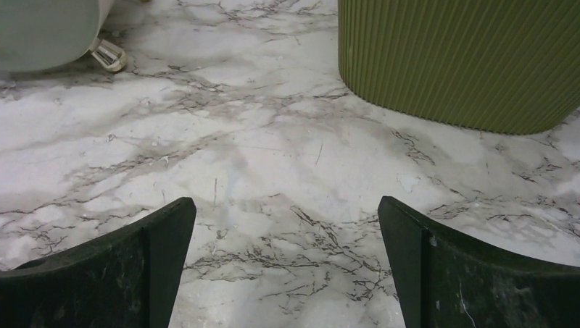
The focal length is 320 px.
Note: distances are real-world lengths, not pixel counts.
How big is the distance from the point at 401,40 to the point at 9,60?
0.33 m

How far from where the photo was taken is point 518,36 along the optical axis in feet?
0.57

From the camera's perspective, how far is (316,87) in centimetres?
28.4

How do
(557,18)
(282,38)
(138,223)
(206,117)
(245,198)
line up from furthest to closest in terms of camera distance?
(282,38) > (206,117) > (245,198) > (557,18) > (138,223)

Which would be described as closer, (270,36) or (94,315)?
(94,315)

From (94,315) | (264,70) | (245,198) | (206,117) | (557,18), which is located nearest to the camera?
(94,315)

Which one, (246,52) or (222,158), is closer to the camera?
(222,158)

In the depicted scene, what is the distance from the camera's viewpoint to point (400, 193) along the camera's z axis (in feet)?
0.73

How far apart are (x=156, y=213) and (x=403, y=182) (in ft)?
0.56

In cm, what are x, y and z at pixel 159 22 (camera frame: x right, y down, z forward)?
(-14.6, -16.0, 35.5)

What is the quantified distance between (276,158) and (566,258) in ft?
0.66

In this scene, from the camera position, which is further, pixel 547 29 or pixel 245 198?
pixel 245 198

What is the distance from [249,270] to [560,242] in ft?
0.66

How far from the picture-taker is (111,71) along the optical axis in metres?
0.31

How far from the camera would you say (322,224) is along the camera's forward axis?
0.701 feet

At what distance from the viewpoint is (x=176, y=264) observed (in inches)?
5.10

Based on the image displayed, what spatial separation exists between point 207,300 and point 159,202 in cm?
8.1

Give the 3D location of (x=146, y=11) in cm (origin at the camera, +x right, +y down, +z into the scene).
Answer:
(-16.7, -17.9, 36.9)

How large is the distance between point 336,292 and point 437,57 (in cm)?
16.6

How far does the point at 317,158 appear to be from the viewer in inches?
9.56

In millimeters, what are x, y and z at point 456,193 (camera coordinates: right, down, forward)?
(118, 21, 219)

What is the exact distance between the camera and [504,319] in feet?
0.20

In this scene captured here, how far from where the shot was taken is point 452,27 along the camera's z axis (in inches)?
7.29
